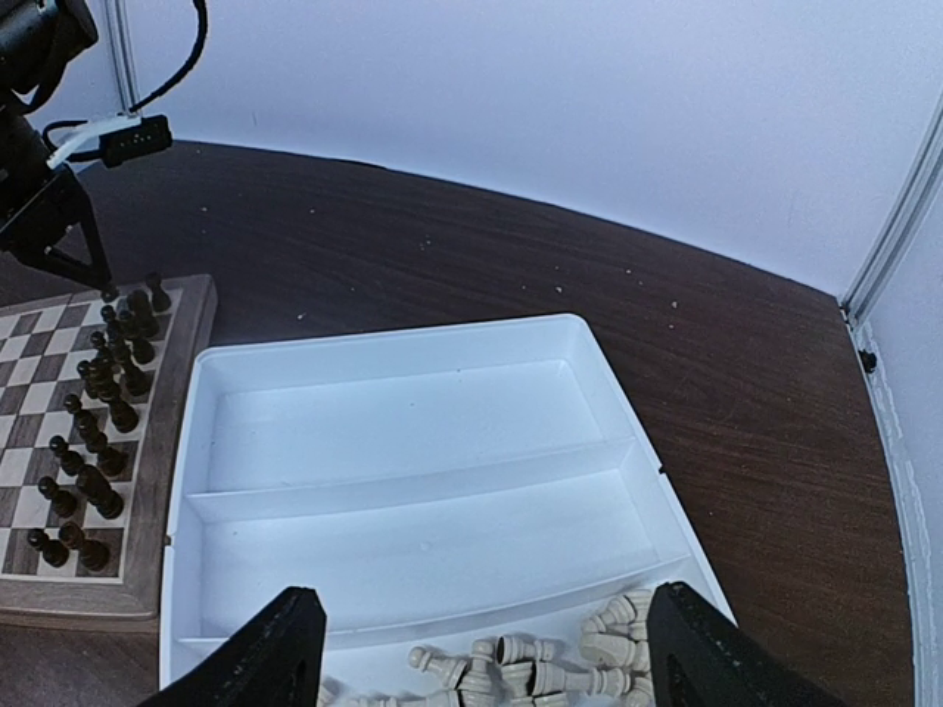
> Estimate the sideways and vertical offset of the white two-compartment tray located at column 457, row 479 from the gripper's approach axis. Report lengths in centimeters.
1.4 left / 9.3 down
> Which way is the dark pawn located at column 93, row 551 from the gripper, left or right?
left
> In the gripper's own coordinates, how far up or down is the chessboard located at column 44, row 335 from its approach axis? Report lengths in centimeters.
2.7 down
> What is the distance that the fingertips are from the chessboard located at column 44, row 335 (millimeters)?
432
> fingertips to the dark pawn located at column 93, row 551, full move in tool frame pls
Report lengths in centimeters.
20.6 left / 9.0 down / 7.3 forward
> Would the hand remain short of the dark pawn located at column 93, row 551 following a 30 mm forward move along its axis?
Yes.
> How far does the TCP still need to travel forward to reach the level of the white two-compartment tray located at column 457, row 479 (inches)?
6.4
